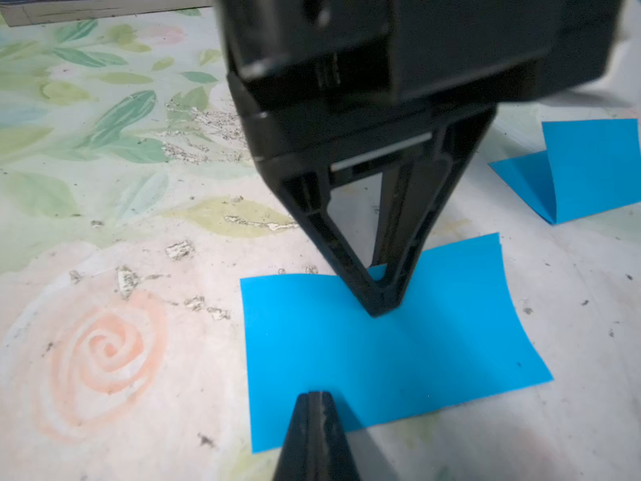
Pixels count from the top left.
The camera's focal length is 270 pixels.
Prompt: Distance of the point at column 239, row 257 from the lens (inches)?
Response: approx. 5.1 inches

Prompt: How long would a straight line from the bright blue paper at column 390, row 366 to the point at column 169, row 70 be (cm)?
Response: approx. 24.8 centimeters

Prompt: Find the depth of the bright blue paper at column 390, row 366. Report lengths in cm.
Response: approx. 11.1 centimeters

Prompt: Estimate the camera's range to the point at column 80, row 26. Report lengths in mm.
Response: approx. 226 millimeters

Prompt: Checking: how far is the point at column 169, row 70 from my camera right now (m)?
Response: approx. 0.210 meters

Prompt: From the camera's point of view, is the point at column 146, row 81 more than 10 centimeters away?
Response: yes

